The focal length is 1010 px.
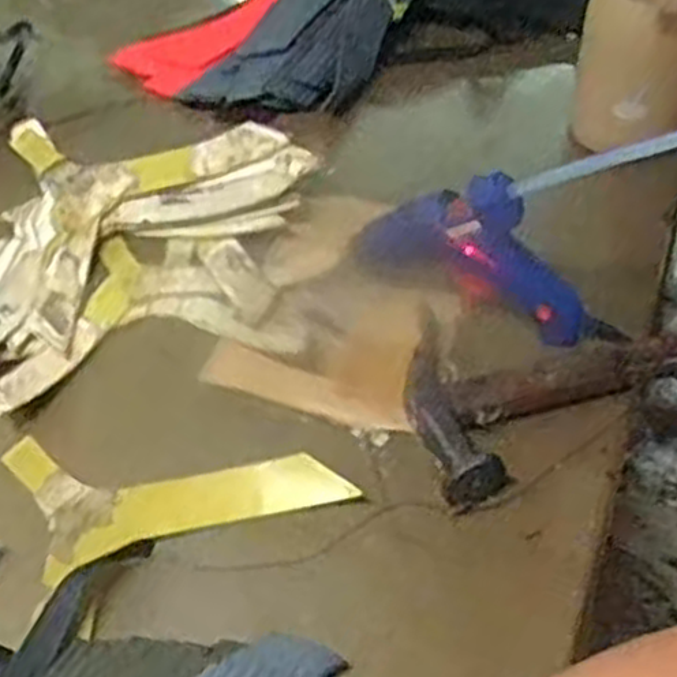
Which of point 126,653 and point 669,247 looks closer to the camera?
point 126,653

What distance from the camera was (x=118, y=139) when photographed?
2.416ft

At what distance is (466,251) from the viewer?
0.544 meters

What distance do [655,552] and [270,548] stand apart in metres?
0.367

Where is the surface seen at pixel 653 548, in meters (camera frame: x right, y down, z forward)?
(0.230, 0.153, 0.727)

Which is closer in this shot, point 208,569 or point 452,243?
point 208,569

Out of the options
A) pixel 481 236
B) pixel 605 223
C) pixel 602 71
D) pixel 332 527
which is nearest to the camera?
pixel 332 527

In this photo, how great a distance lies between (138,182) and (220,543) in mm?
256

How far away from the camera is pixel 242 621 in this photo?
17.84 inches

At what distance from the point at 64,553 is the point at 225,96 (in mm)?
374

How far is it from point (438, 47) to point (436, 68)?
24mm

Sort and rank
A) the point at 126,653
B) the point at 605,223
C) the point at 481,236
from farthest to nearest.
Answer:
the point at 605,223 → the point at 481,236 → the point at 126,653

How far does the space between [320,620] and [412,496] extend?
79mm

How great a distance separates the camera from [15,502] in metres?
0.494

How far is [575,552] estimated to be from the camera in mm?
478

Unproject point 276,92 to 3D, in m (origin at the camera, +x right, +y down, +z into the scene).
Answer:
(-0.042, -0.165, 0.704)

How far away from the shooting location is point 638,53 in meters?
0.702

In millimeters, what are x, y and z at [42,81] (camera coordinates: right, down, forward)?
(-213, -184, 754)

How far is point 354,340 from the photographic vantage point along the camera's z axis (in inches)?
22.08

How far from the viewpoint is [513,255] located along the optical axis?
1.780 feet

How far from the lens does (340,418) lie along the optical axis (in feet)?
1.751

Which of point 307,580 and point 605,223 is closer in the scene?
point 307,580

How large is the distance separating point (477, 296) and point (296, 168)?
14.3 centimetres
